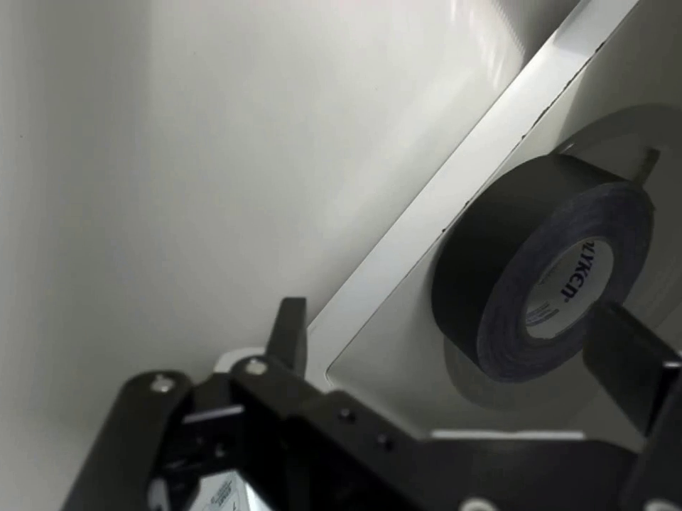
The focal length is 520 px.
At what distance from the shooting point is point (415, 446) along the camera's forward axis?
83mm

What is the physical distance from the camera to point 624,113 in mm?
357

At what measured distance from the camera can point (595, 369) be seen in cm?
15.4

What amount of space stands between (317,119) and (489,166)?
0.113 metres

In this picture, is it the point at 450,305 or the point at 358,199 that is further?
the point at 358,199

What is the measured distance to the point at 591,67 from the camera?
0.321 m

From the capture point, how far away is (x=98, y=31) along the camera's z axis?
240 millimetres

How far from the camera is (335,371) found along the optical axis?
360 mm

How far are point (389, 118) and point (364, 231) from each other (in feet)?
0.265

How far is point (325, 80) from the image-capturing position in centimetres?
30.0

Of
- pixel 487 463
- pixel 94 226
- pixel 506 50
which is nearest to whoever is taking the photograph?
pixel 487 463

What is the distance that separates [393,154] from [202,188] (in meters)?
0.128

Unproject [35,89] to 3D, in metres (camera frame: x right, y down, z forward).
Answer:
(-0.140, -0.076, 0.240)

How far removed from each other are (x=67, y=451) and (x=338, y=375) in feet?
0.609

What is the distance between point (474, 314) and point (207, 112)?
191mm

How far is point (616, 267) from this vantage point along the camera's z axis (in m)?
0.350

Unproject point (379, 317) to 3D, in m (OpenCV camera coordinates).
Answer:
(0.026, 0.042, 0.351)

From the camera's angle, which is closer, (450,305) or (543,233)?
(543,233)

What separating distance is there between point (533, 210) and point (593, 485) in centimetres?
23.3

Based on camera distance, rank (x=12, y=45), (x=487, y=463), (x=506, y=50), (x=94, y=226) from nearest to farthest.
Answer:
(x=487, y=463) → (x=12, y=45) → (x=94, y=226) → (x=506, y=50)

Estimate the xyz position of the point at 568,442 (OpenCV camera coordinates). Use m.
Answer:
(0.041, 0.034, 0.093)

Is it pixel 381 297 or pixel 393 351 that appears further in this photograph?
pixel 393 351

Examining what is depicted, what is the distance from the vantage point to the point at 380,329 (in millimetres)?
357
